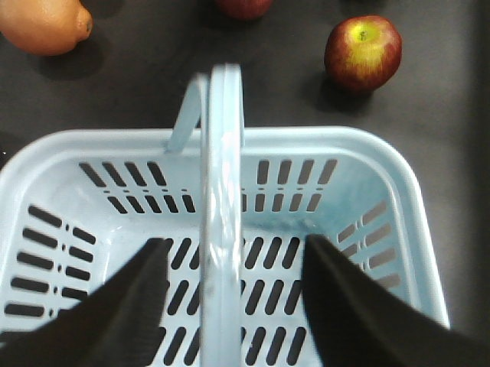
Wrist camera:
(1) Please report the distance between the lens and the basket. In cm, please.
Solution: Around 31 centimeters.
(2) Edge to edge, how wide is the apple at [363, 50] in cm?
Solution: Around 7 centimeters.
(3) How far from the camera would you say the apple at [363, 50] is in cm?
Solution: Around 38 centimeters.
